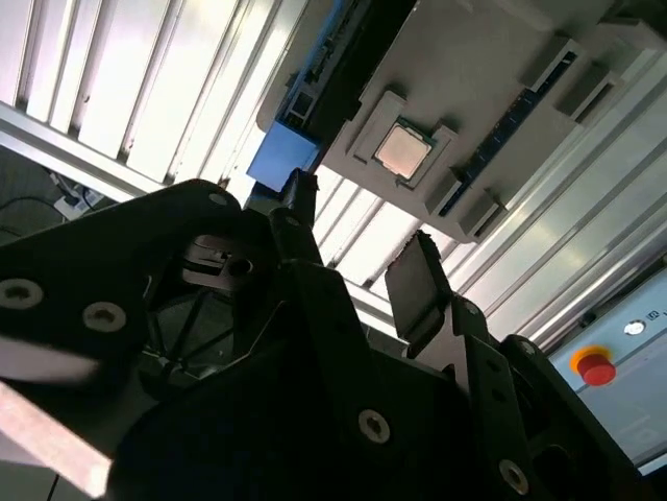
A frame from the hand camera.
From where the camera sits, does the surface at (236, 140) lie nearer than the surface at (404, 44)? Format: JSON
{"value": false}
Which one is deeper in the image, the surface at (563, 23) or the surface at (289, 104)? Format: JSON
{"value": "surface at (563, 23)"}
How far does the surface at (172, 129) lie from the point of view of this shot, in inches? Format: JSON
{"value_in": 12.8}
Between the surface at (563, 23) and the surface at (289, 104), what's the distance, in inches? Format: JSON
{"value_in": 8.7}
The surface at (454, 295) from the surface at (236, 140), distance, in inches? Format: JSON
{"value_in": 10.0}
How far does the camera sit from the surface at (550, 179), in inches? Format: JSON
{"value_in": 13.2}
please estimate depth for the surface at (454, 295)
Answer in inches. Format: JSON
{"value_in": 4.8}
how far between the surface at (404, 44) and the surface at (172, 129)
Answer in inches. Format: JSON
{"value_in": 7.3}
